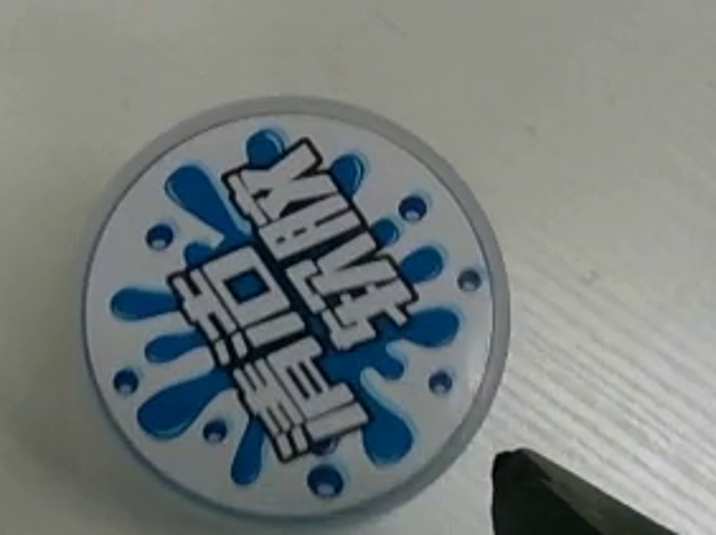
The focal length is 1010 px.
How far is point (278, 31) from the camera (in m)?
0.22
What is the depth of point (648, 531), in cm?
10.9
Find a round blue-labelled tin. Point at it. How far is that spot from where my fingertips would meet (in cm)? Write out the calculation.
Where the fingertips would meet: pixel (208, 479), depth ≈ 14.9 cm
Round blue-labelled tin: pixel (298, 305), depth ≈ 14.2 cm
Ahead = object depth - fingertip depth = 14.2 - 14.9 = -0.7 cm
Right of the fingertips ≈ 1.3 cm
Down from the fingertips ≈ -2.5 cm
Distance = sqrt(ahead^2 + right^2 + down^2) = sqrt((-0.7)^2 + 1.3^2 + (-2.5)^2) = 2.9 cm
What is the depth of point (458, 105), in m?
0.22
